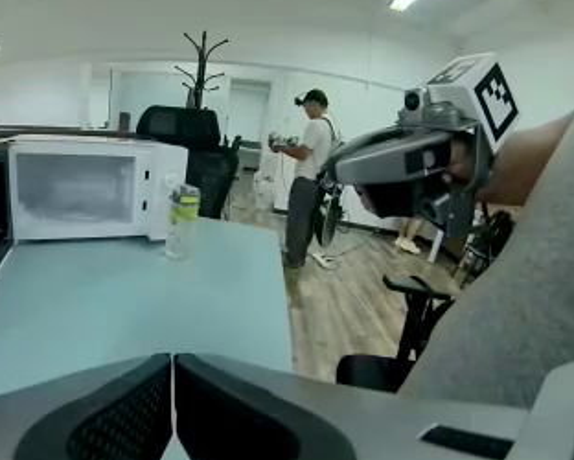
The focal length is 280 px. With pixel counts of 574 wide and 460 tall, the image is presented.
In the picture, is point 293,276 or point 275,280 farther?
point 293,276

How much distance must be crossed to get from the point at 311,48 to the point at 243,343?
4.26 metres

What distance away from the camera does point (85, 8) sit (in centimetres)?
277.3

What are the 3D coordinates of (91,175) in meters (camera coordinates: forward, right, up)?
(0.540, -0.455, 0.134)

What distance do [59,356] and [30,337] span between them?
0.190 feet

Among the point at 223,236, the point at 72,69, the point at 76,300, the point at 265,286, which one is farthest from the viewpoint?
the point at 72,69

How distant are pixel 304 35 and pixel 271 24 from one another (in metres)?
0.48

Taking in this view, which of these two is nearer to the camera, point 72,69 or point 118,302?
point 118,302

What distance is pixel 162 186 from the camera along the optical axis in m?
0.61

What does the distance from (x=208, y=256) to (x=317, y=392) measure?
2.033 ft

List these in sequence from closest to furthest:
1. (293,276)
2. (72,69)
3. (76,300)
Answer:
(76,300) < (293,276) < (72,69)

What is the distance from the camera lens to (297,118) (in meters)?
3.99

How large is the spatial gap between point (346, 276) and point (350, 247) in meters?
0.89

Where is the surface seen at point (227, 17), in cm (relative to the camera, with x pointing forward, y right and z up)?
(334.5, -59.8, 300.4)

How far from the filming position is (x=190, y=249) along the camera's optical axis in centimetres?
63.0

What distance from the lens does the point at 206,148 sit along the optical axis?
1.07 metres

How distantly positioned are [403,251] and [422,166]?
13.005 ft

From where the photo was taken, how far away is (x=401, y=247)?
13.161ft

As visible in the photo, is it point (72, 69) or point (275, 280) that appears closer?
point (275, 280)

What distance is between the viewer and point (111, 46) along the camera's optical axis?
3.12 meters

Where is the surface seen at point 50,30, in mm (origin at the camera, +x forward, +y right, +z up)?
(2720, -3433, 3357)

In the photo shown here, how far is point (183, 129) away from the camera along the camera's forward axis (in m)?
1.05

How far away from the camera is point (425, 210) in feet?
0.98
